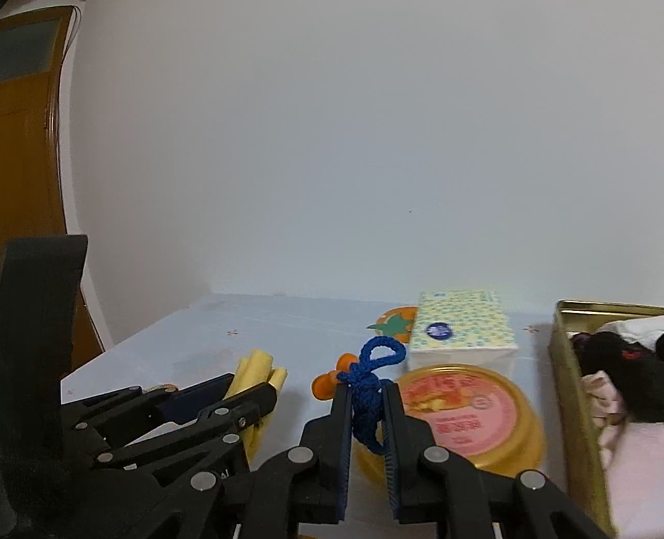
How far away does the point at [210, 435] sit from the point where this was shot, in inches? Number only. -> 4.3
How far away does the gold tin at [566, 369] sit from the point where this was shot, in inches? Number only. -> 7.0
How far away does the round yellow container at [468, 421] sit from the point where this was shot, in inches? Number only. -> 5.5
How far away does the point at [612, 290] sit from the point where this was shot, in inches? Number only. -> 10.7
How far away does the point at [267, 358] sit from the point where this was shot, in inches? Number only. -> 7.3
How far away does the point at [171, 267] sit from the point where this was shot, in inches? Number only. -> 26.5
